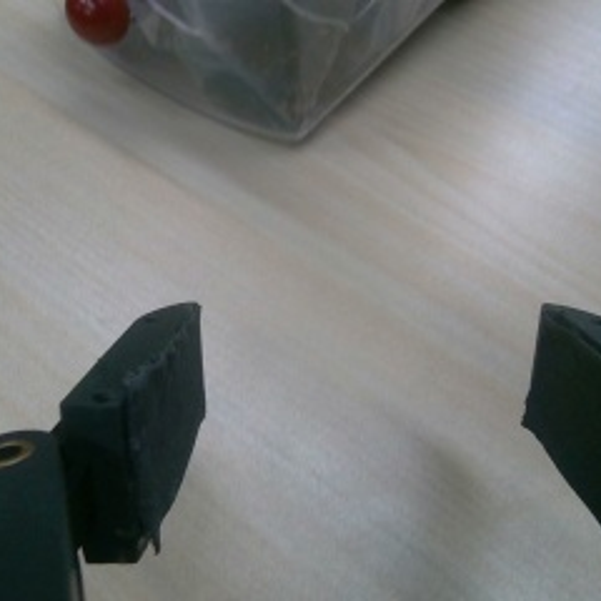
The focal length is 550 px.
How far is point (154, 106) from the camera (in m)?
0.183
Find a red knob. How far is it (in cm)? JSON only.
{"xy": [106, 31], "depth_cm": 15.6}
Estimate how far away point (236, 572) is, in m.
0.112
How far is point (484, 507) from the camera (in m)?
0.123
